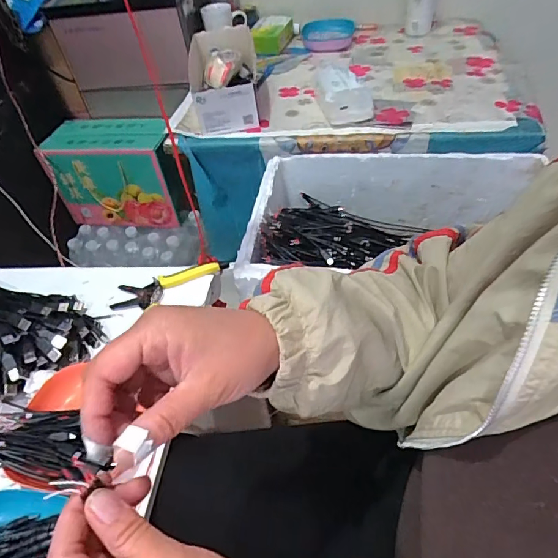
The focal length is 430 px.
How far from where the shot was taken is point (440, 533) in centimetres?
25.3

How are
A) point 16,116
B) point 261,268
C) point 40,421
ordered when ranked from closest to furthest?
point 40,421
point 261,268
point 16,116

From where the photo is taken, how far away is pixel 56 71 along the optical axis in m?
1.037

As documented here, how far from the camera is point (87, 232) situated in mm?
1186

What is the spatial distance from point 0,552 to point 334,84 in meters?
0.810

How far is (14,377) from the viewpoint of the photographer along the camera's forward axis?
489mm

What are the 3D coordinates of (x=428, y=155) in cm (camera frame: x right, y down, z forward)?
(28.2, -23.4, 80.6)

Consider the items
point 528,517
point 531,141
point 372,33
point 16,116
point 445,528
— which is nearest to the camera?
point 528,517

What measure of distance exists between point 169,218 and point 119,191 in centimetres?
14.1

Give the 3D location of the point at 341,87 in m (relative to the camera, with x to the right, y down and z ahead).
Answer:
(0.115, -0.356, 0.794)

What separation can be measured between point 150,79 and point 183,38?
160 millimetres

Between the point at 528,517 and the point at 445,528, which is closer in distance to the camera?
the point at 528,517

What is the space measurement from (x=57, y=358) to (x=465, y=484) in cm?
46.0

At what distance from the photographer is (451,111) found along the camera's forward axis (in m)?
0.832

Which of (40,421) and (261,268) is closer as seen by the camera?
(40,421)

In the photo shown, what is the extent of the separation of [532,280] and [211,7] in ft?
3.613

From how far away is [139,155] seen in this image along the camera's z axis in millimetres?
999

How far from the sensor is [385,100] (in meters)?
0.873

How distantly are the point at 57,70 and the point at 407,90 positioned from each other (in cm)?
82.7

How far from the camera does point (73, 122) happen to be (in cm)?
111.0

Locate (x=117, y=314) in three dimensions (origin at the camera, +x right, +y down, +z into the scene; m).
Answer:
(-0.223, 0.049, 0.589)

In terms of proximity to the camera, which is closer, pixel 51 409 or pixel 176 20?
pixel 51 409

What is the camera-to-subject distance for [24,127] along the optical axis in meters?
1.010
